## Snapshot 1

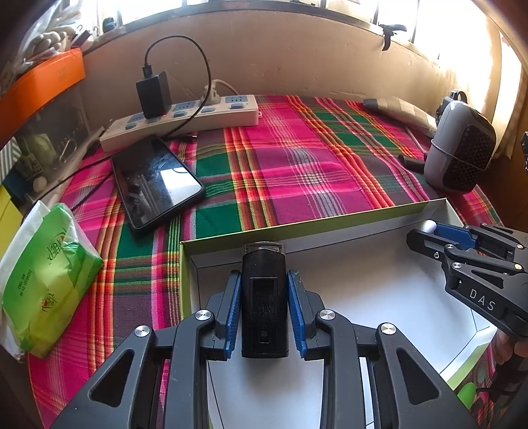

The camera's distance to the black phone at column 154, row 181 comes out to 18 cm.
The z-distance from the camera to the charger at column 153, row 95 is 21 cm.
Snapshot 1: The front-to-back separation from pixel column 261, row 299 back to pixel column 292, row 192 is 8 cm.
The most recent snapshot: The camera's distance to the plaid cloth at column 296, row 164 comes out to 21 cm.
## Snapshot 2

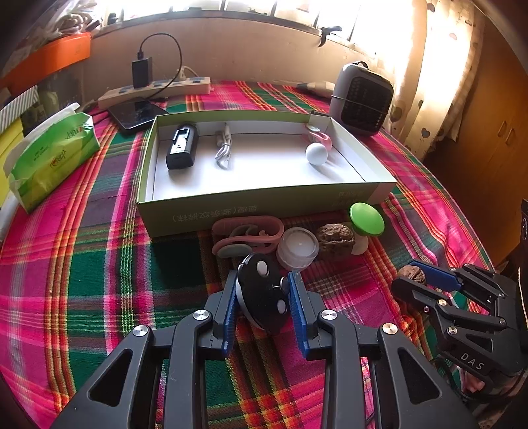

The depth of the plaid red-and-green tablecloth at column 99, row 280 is 10 cm.
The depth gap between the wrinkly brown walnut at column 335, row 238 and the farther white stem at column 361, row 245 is 2 cm.
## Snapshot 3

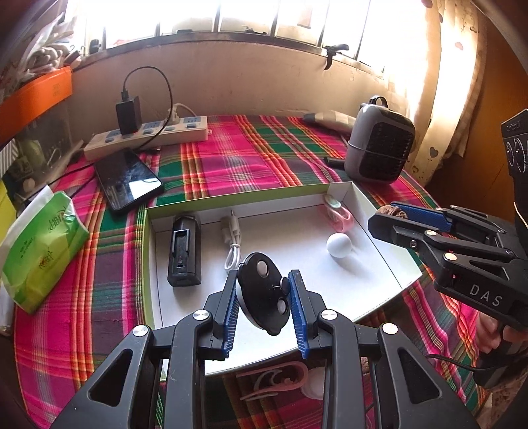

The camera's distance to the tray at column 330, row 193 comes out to 24 cm.
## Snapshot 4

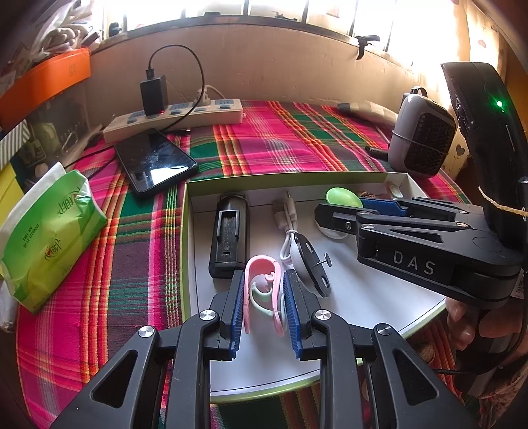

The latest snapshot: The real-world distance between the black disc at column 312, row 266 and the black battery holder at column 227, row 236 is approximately 6 cm.
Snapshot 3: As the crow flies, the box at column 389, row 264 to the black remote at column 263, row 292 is 17 cm.
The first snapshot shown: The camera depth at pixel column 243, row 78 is 34 cm.
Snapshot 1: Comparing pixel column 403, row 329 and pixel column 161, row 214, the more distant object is pixel column 161, row 214.
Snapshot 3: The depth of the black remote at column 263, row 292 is 10 cm.
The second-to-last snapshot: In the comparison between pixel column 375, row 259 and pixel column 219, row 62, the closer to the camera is pixel column 375, row 259.
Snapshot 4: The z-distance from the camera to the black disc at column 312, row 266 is 13 cm.
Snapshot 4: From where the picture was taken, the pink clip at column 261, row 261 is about 12 cm away.
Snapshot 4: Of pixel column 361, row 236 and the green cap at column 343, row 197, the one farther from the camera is the green cap at column 343, row 197.
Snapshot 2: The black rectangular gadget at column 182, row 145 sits 17 cm from the camera.
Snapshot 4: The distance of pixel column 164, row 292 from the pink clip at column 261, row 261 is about 7 cm.
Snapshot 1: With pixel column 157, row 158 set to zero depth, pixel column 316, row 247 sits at -5 cm.
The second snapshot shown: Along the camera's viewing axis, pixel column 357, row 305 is 13 cm out.
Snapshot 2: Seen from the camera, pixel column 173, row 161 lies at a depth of 17 cm.
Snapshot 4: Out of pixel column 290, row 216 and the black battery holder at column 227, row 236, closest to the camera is the black battery holder at column 227, row 236.
